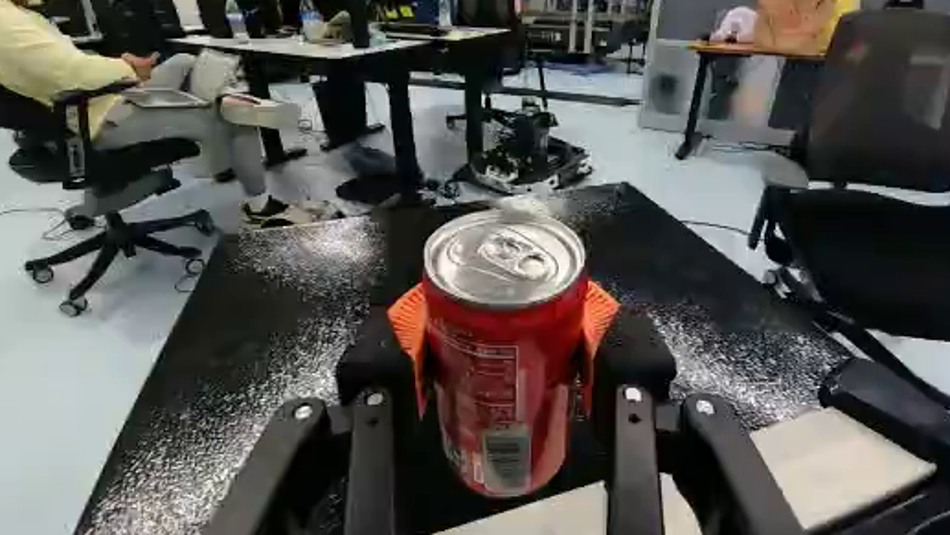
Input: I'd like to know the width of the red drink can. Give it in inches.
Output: 1.9 inches
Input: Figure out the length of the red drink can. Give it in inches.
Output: 4.5 inches
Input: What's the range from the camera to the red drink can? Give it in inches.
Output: 5.6 inches
